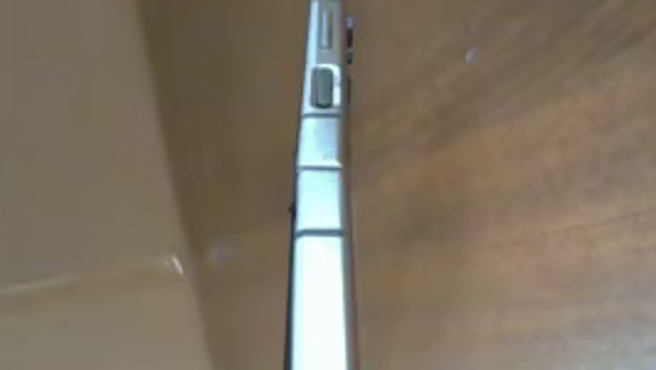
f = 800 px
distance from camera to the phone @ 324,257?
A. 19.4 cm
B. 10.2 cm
B.
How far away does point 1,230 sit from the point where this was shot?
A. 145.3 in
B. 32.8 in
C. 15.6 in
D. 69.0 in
B.
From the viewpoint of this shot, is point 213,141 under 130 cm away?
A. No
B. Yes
B.
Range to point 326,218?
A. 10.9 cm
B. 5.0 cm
A.
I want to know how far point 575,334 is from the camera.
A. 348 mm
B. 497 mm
A.
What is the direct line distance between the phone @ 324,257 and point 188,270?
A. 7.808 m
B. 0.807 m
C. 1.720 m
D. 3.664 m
B.
